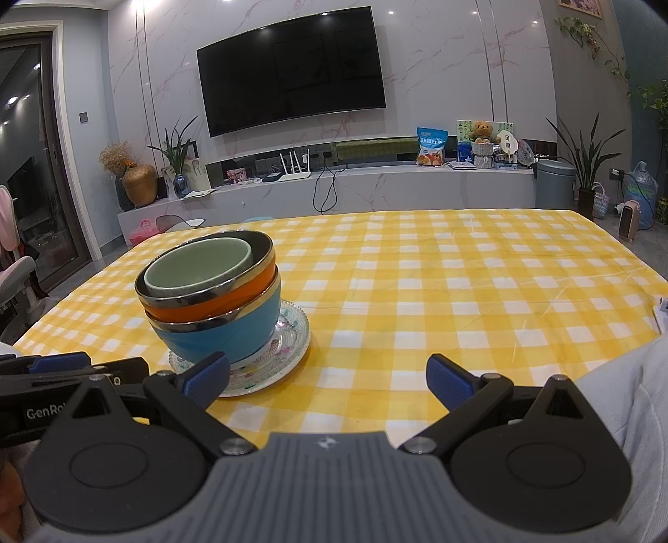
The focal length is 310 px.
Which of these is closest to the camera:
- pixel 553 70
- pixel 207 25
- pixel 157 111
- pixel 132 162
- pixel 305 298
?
pixel 305 298

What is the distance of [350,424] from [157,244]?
2.326 ft

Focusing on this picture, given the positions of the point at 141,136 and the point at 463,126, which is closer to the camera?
the point at 463,126

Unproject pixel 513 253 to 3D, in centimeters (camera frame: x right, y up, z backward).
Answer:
(28.9, 4.4, -42.6)

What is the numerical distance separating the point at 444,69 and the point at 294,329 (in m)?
1.93

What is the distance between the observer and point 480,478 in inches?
1.78

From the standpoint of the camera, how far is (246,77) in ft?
5.46

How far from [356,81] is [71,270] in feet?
8.71

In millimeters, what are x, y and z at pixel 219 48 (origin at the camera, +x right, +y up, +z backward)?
(-726, 1552, -1571)

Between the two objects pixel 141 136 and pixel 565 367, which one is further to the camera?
pixel 141 136

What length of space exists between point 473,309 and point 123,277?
63.9 cm

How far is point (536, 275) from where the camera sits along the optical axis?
36.0cm

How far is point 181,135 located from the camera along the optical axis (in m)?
2.03

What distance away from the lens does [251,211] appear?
1.96 m

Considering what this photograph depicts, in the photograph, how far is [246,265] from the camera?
0.23m

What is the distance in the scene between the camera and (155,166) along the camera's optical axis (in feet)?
7.27

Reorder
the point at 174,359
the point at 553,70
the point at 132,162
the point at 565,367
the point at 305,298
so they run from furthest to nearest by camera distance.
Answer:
the point at 132,162 → the point at 553,70 → the point at 305,298 → the point at 174,359 → the point at 565,367

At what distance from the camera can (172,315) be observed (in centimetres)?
20.8

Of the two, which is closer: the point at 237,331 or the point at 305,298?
the point at 237,331

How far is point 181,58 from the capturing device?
1.71 meters

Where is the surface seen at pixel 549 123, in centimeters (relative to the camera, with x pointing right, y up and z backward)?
(144.3, 103.0, -147.0)

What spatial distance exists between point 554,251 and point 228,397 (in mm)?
504

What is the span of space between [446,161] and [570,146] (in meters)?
0.90
